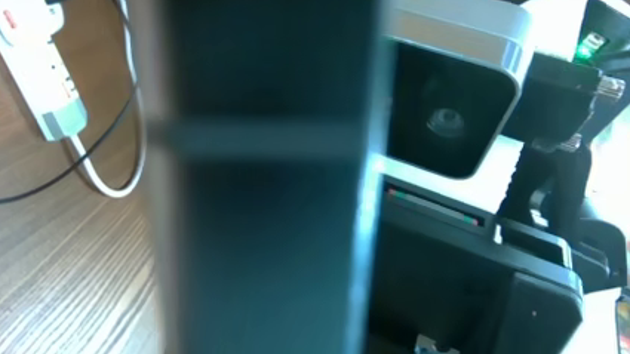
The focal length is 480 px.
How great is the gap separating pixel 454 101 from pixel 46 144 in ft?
1.597

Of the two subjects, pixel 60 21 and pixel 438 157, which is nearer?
pixel 438 157

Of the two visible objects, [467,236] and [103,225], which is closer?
[467,236]

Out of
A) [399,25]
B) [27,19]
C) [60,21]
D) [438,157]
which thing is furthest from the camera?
[60,21]

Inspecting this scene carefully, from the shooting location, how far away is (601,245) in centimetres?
23.6

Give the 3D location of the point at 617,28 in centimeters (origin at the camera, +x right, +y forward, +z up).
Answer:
(10.9, 18.5, 5.3)

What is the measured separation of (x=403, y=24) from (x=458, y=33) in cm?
1.2

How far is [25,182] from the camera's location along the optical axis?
1.475ft

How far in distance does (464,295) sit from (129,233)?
0.531 meters

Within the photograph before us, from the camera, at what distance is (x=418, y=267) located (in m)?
0.146

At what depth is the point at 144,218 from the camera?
635 millimetres

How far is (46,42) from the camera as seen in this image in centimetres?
49.0

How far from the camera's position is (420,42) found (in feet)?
0.367

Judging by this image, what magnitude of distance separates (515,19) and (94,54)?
0.607 meters

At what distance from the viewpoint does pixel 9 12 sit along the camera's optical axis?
0.428 meters

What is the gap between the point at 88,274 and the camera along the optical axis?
0.505 meters

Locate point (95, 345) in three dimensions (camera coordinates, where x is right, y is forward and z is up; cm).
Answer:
(-23.6, 49.1, -18.2)

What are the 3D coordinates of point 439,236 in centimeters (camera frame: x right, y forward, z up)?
(3.5, 14.1, -1.7)

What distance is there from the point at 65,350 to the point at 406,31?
476 mm

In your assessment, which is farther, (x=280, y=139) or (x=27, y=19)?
(x=27, y=19)

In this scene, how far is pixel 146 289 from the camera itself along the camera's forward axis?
599 millimetres

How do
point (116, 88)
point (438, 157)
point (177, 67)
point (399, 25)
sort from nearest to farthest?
point (177, 67)
point (399, 25)
point (438, 157)
point (116, 88)
